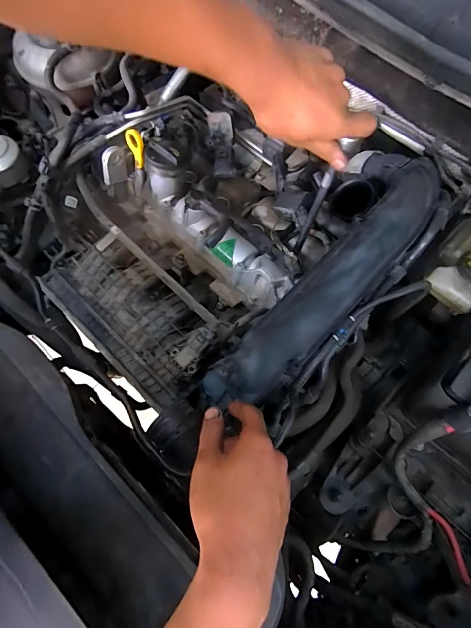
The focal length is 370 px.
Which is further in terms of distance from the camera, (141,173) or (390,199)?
(141,173)

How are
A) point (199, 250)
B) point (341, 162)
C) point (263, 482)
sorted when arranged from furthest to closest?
1. point (199, 250)
2. point (341, 162)
3. point (263, 482)

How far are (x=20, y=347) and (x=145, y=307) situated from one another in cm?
18.0

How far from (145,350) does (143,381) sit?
0.05m

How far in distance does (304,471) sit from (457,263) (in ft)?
1.24

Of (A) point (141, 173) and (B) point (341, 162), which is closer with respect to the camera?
(B) point (341, 162)

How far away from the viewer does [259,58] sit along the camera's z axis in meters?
0.30

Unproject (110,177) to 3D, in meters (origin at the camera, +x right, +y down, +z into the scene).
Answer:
(-0.206, -0.223, 0.617)

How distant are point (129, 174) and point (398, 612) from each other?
2.602ft

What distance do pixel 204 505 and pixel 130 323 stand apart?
14.32 inches

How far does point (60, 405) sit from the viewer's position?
452 mm

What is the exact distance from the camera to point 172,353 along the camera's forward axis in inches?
21.12

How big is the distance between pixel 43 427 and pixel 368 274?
43.7cm

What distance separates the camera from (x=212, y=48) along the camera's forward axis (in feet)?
0.92

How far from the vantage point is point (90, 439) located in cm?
45.0

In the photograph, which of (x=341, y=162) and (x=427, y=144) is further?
(x=427, y=144)

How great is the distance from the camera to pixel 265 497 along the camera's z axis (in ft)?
0.92

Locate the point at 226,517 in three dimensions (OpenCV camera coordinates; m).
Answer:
(-0.006, 0.145, 0.263)

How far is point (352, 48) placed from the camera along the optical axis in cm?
55.5

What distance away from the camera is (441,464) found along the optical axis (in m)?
0.54

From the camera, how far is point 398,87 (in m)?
0.53

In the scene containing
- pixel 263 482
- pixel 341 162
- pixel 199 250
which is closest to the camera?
pixel 263 482

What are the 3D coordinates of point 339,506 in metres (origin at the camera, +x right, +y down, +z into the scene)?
(0.157, 0.292, 0.557)
